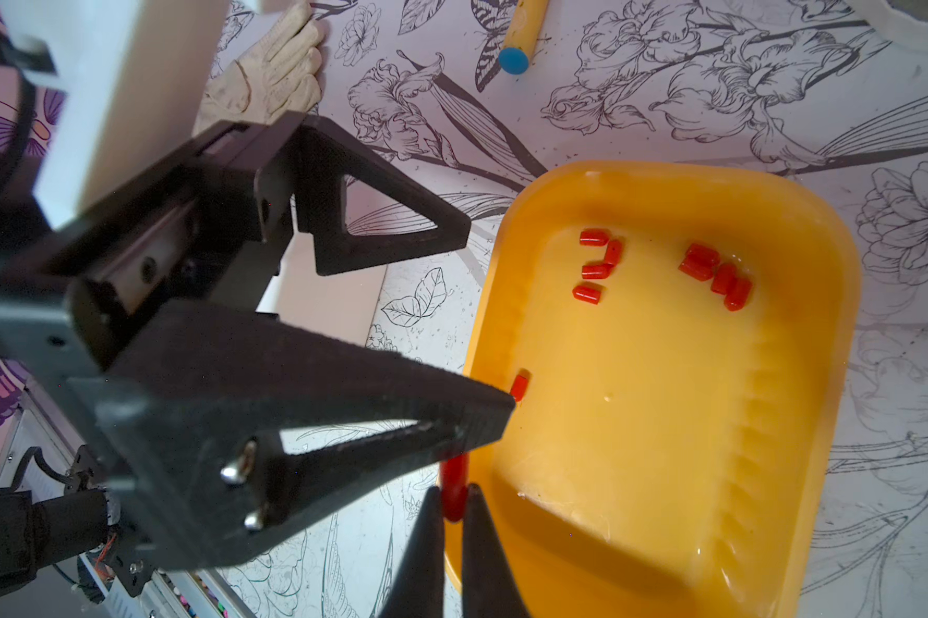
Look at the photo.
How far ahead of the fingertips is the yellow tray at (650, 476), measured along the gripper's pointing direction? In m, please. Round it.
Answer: Roughly 0.09 m
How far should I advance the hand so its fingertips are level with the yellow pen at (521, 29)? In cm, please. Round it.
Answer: Roughly 27 cm
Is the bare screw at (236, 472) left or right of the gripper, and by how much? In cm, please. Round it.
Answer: 4 cm to the left
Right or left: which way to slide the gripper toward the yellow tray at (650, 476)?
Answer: Right
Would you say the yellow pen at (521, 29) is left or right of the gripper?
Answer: Right
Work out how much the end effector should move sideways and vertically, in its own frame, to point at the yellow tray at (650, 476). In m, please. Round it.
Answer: 0.13 m to the right, 0.10 m down
